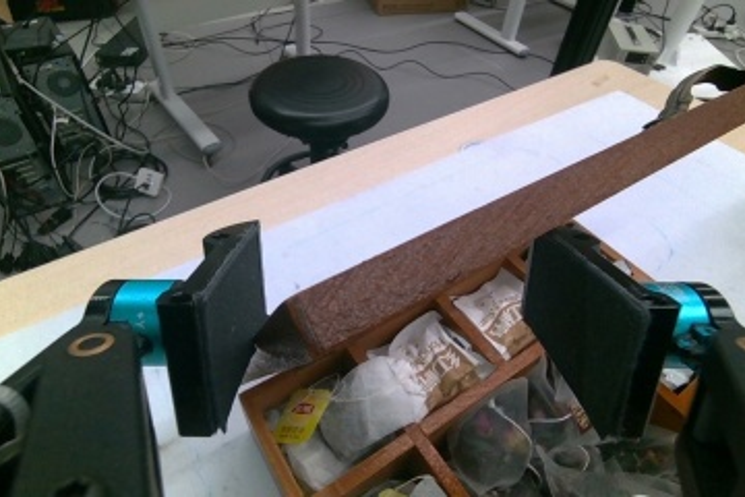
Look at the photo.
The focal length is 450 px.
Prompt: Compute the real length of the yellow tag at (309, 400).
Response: 0.028 metres

